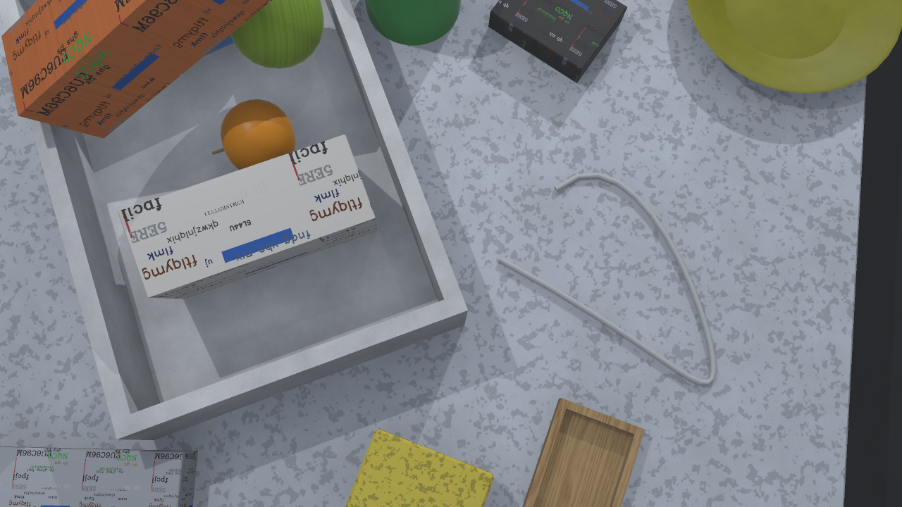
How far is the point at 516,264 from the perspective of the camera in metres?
0.67

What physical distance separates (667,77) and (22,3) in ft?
1.78

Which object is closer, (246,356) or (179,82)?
(246,356)

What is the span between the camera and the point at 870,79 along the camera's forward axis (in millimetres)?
868

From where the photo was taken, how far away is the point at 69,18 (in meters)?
0.55

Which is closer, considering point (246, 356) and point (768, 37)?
point (246, 356)

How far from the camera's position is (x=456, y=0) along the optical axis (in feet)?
2.24

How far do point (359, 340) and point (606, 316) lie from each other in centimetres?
21.1

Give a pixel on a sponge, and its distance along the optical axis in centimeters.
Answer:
(416, 477), 58.6 centimeters

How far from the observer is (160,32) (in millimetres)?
544

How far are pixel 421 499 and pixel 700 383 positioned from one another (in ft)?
0.79

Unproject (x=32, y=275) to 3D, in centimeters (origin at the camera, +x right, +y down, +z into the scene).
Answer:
(-34.2, 1.8, 65.7)

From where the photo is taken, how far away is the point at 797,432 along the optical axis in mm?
639

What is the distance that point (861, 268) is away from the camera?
0.82 meters

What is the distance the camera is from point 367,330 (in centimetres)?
57.6

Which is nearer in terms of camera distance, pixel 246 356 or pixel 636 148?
pixel 246 356

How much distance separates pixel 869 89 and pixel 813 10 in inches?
7.71

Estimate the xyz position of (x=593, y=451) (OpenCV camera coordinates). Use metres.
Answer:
(0.112, 0.155, 0.629)
